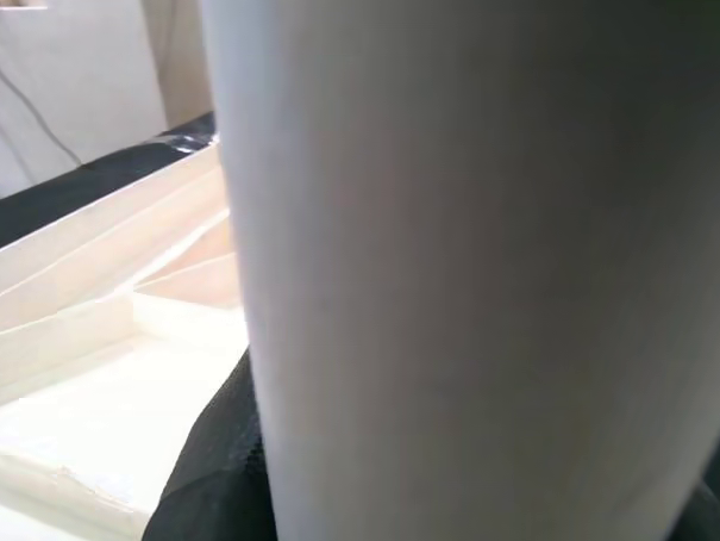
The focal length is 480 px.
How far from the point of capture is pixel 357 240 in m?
0.046

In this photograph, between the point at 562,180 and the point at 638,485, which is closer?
the point at 562,180

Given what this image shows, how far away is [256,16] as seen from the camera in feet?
0.133

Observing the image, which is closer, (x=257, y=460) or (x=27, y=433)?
(x=257, y=460)

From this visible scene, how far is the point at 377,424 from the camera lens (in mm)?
55

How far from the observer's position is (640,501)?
0.062m

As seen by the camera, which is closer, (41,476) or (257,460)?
(257,460)

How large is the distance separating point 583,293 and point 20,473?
0.225 metres

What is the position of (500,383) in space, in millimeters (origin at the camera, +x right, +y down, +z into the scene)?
(14, 11, 50)

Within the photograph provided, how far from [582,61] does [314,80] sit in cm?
2.2

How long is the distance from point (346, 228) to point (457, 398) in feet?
0.070

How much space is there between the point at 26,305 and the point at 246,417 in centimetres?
24.3

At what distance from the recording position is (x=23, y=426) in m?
0.212

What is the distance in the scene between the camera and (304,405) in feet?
0.188

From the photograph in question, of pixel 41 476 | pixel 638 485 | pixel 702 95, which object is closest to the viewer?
pixel 702 95

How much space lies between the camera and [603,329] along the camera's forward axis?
0.156 feet

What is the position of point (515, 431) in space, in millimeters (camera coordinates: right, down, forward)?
(17, 18, 53)

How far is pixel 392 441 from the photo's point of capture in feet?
0.181

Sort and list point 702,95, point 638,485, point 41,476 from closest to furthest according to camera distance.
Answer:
point 702,95 < point 638,485 < point 41,476

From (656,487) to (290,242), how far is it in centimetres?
5.6

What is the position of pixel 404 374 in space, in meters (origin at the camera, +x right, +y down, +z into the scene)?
(0.005, 0.011, 0.051)

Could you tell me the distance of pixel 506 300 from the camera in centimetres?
4.6
